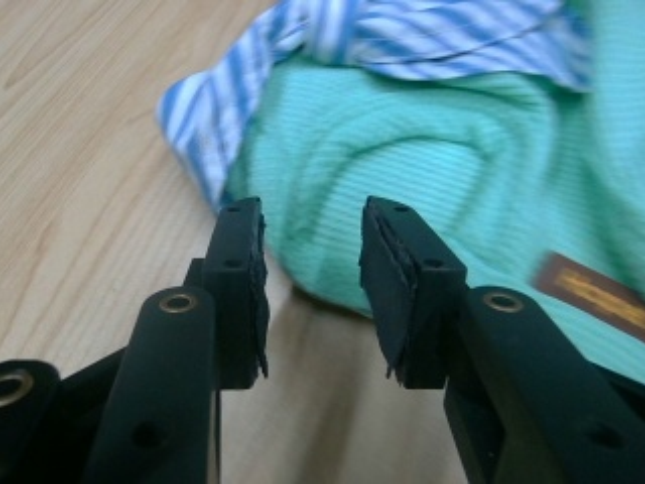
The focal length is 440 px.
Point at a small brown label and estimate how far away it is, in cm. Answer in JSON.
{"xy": [603, 297], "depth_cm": 10.3}
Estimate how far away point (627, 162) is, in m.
0.119
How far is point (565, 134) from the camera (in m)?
0.125
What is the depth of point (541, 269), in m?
0.108
